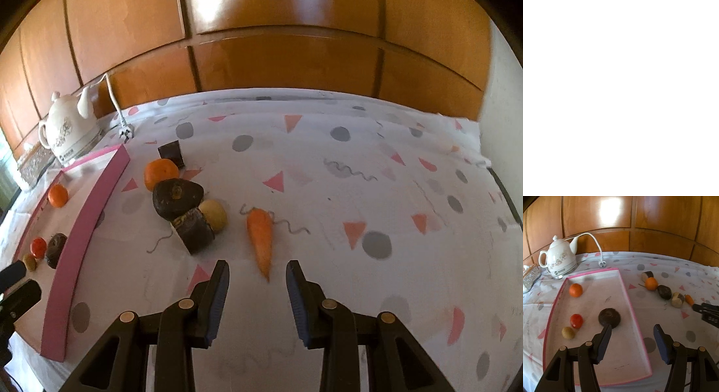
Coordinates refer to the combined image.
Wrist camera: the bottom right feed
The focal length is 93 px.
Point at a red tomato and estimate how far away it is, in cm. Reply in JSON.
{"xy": [576, 321], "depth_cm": 15.6}
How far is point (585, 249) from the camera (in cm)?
40.3
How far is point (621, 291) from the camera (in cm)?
24.9
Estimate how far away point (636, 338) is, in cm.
16.2
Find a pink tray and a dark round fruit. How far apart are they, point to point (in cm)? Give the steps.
Pink tray: at (618, 341), depth: about 15.6 cm
Dark round fruit: at (609, 317), depth: about 16.4 cm
Gap in the image plane: about 4.6 cm
Depth gap = 16.4 - 15.6 = 0.8 cm
Total distance = sqrt(gap in the image plane^2 + depth gap^2) = sqrt(4.6^2 + 0.8^2) = 4.7 cm
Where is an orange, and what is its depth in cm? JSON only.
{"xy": [575, 290], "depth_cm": 20.9}
